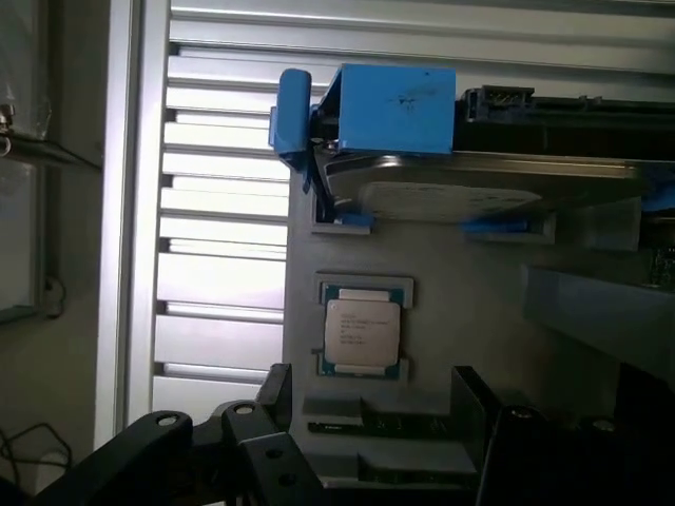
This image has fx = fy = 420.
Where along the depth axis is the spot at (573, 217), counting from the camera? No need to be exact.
About 242 millimetres
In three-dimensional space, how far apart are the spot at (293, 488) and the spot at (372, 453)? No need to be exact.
About 203 millimetres
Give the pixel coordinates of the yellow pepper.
Not in frame
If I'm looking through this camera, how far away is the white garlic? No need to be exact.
White garlic not visible
